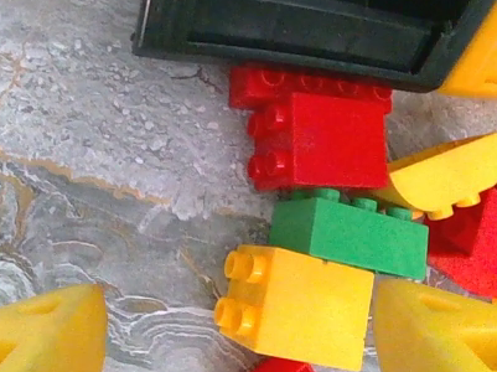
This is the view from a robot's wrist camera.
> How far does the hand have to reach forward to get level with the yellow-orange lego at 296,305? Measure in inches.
1.7in
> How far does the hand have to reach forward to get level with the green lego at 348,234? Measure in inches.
2.5in
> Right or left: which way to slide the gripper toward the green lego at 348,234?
Right
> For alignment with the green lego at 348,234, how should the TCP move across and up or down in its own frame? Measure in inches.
1.5in to the right, 1.3in down
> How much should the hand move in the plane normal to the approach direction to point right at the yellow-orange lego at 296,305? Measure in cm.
1.9cm to the right, 4.4cm down
